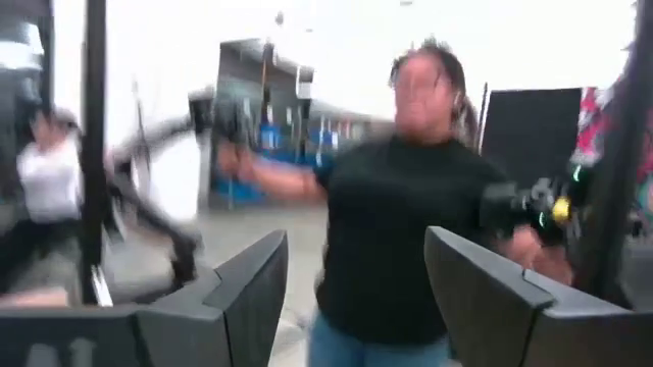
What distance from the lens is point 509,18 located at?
3177mm

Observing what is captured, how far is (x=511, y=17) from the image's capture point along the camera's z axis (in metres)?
3.168

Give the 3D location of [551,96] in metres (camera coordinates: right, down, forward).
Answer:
(0.929, -0.377, 1.364)

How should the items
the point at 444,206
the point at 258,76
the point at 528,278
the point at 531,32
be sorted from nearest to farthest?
the point at 528,278, the point at 444,206, the point at 531,32, the point at 258,76

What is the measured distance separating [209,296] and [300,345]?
2532mm

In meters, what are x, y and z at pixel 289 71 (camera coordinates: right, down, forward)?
(-0.485, -1.415, 4.063)

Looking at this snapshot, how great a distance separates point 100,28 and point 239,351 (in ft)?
2.383

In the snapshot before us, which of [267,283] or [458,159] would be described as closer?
[267,283]

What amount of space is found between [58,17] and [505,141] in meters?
2.856

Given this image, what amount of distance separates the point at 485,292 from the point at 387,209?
0.584 m

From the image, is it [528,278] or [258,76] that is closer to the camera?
[528,278]

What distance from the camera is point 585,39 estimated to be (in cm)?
285.3

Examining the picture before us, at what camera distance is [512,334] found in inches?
2.51

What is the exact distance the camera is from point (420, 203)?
627mm

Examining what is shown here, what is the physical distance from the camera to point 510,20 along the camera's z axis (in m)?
3.168

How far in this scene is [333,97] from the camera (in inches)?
163.65

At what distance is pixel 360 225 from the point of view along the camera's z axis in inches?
26.93

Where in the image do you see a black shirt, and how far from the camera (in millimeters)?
[398, 224], 646 millimeters
